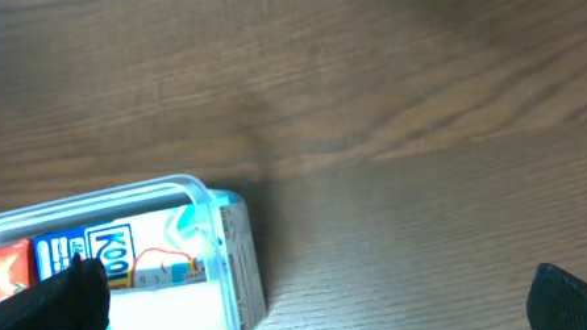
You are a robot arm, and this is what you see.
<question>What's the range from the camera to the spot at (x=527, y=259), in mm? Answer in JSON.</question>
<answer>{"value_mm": 300}</answer>
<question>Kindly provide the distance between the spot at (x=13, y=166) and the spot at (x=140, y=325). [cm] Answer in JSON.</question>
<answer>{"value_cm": 22.1}</answer>
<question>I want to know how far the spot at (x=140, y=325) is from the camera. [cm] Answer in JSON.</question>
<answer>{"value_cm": 31.0}</answer>
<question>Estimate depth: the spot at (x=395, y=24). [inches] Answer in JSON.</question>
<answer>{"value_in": 13.1}</answer>
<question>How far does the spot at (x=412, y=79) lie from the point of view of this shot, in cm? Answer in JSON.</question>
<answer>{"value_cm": 32.6}</answer>
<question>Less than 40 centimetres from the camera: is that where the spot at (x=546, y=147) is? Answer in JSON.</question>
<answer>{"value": true}</answer>
